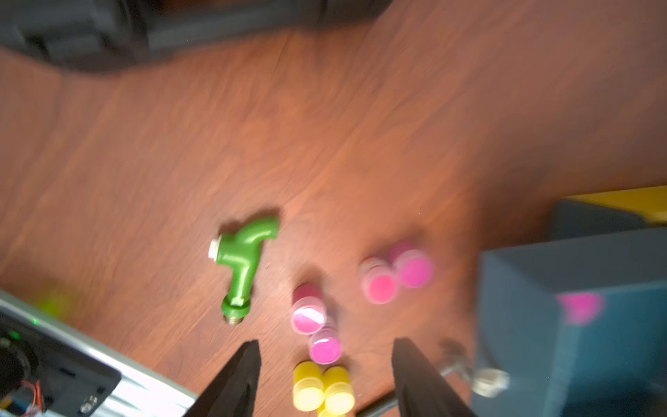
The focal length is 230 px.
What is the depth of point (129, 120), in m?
0.189
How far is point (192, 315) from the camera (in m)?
0.251
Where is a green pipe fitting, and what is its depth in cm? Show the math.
Pixel: (235, 251)
Opposite edges: (209, 255), (255, 272)
Apparent span = √((255 - 209)² + (272 - 255)²) = 49 px
Real span ≈ 4.3 cm
Depth = focal length · real span / apparent span = 230 · 4.3 / 49 = 20.2 cm
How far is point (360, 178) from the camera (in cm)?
22.4
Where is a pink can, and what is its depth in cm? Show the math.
Pixel: (309, 310)
Opposite edges: (291, 308), (325, 310)
Apparent span = √((325 - 291)² + (310 - 308)²) = 34 px
Real span ≈ 3.3 cm
Depth = focal length · real span / apparent span = 230 · 3.3 / 34 = 22.3 cm
